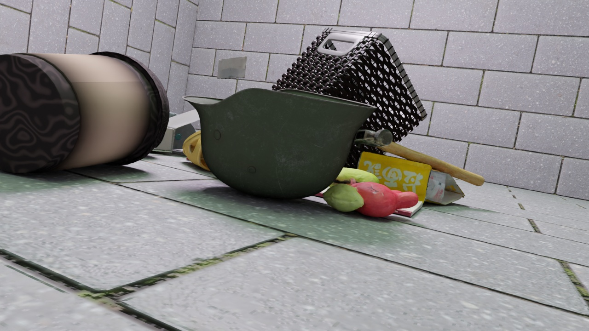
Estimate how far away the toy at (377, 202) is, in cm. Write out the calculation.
Opposite edges: (326, 190), (415, 205)
Physical size parallel to the image plane ≈ 12.7 cm
Size in the image = sqrt((415 - 326)^2 + (205 - 190)^2) = 90 px
Focal length ≈ 420 px
Depth = focal length * physical size / size in the image = 420 * 12.7 / 90 = 59.3 cm
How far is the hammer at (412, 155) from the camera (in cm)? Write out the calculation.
Opposite edges: (365, 134), (482, 176)
Physical size parallel to the image plane ≈ 25.9 cm
Size in the image = sqrt((482 - 365)^2 + (176 - 134)^2) = 124 px
Depth = focal length * physical size / size in the image = 420 * 25.9 / 124 = 87.7 cm
